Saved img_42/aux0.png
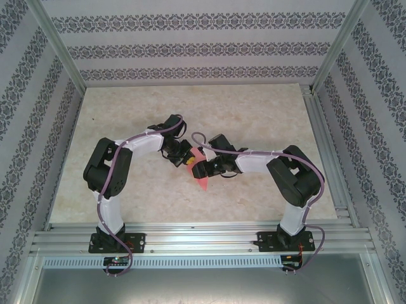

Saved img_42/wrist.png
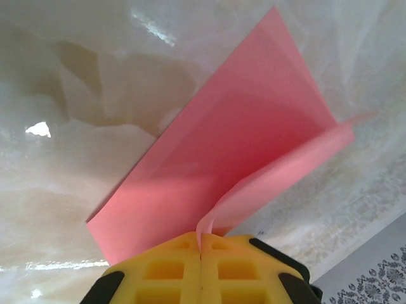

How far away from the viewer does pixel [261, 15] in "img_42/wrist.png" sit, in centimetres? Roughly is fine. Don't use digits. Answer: seven centimetres
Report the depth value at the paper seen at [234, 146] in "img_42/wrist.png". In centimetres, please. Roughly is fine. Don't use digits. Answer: eleven centimetres
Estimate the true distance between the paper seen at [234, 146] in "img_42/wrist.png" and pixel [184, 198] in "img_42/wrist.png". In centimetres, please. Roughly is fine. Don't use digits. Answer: three centimetres
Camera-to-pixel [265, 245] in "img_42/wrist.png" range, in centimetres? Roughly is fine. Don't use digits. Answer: thirteen centimetres
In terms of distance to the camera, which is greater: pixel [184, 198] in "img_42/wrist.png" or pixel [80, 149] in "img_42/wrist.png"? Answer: pixel [184, 198] in "img_42/wrist.png"
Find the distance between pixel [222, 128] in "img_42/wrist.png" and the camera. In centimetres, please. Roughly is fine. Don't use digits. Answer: ten centimetres
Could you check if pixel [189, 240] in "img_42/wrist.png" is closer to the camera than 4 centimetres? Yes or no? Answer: no
